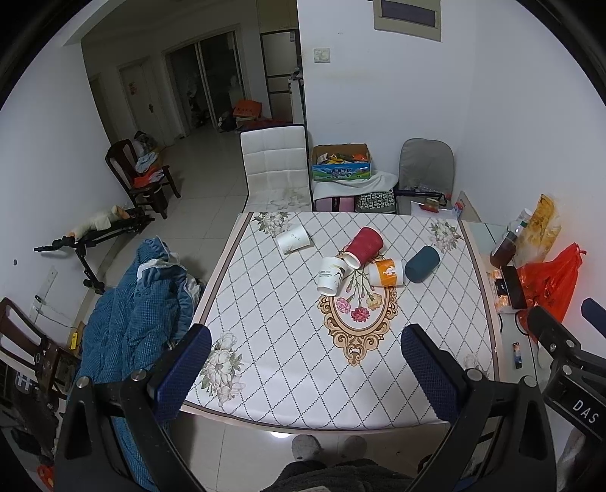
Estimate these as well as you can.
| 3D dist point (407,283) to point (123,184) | 2.609 metres |
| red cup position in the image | (364,245) |
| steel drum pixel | not in frame |
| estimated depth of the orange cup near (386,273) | 0.586 metres |
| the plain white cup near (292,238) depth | 0.710 metres |
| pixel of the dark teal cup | (422,263) |
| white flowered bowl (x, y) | no white flowered bowl in this image |
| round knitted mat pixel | not in view |
